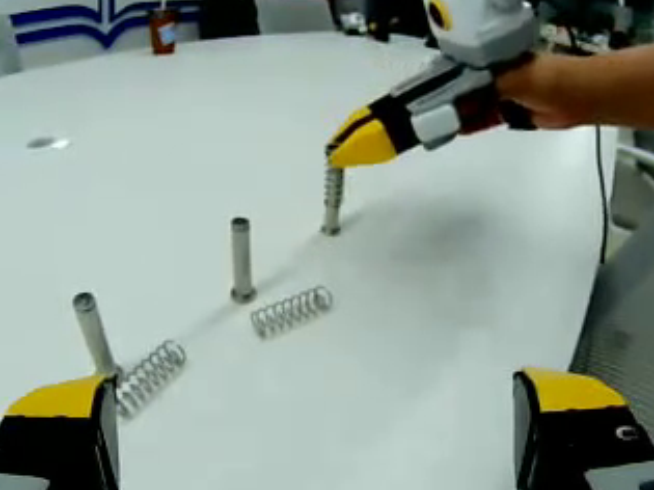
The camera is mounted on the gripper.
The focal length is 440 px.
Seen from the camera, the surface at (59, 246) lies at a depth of 0.305 metres.
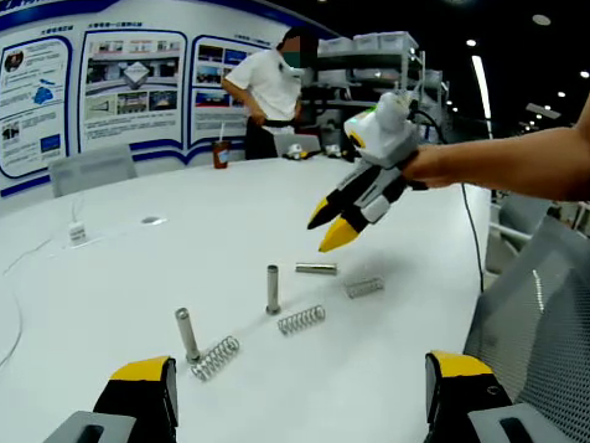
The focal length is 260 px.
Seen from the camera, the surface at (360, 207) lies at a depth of 0.296 metres.
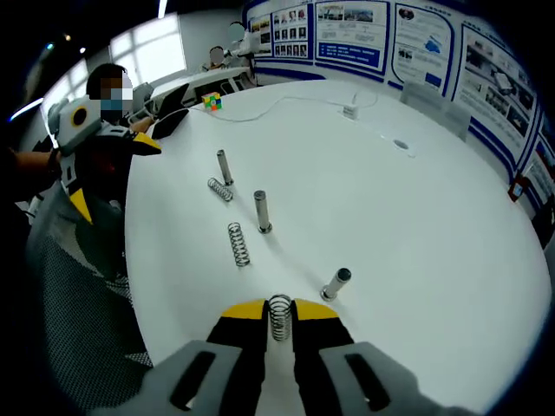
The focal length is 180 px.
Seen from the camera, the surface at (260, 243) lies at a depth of 0.205 metres.
